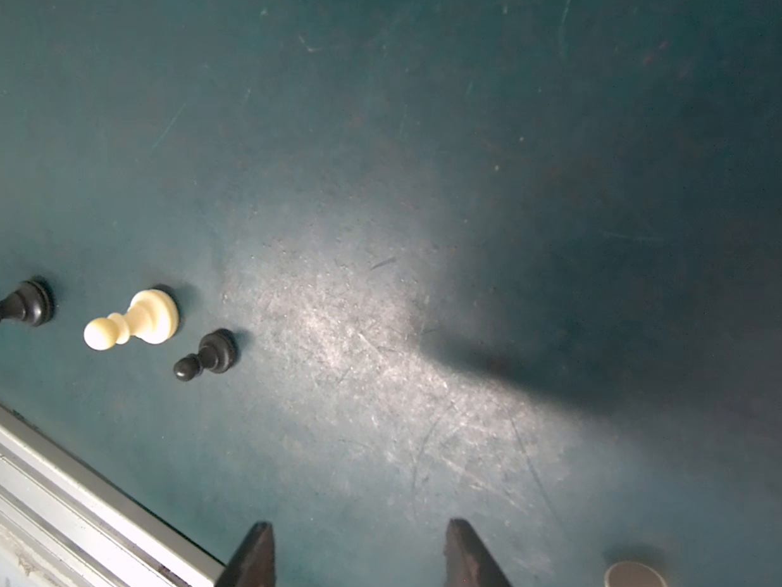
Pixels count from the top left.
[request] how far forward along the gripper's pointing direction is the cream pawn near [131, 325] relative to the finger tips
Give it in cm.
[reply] It's 8.5 cm.
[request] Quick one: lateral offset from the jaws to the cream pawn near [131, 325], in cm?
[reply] 8.6 cm to the left to line up with the cream pawn near [131, 325].
